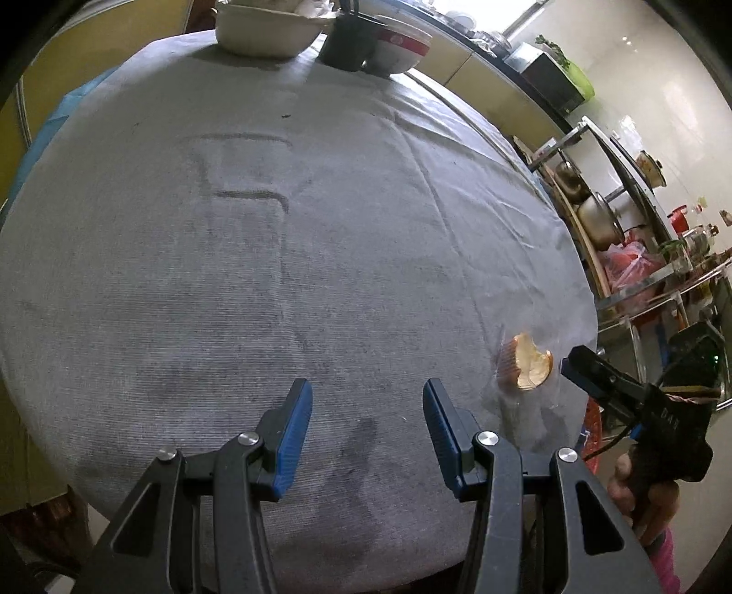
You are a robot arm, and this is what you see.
> What distance is the grey tablecloth at 274,273 from the camera at (cm)? Leave out the unit.
15.6
> How long would a straight line from the grey tablecloth at 274,273 to pixel 201,121 be (cm)? Leave out the unit.
16.5
> how far apart pixel 319,209 and pixel 373,492
Give it in cm. Leave out the unit.
18.6
> is pixel 201,121 further away than 10cm from cam
True or false?
true
> Tell me the distance from the camera to pixel 413,86. Give it in cm. Leave out the unit.
40.2
> I want to know how far pixel 505,323 is from the camera. Give it in cm. Leave out the unit.
24.3
> What distance is pixel 243,461 from the camera at (cm)? Leave out the unit.
6.4
